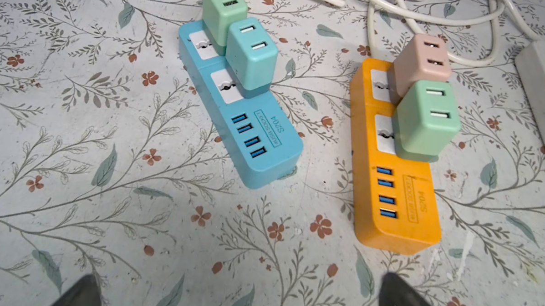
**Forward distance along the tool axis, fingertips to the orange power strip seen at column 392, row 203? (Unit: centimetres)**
About 11.0 centimetres.

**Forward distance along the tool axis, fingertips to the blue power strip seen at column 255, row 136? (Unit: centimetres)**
About 14.7 centimetres.

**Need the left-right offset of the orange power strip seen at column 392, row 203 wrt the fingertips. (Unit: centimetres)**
Around 11.3 centimetres right.

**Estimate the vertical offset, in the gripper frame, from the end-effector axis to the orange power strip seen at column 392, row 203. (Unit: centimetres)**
The gripper should go 6.5 centimetres down.

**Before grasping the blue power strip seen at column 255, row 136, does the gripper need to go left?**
Nope

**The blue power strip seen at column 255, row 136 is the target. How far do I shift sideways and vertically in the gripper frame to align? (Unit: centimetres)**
It's 1.6 centimetres right and 3.3 centimetres down in the gripper's frame.

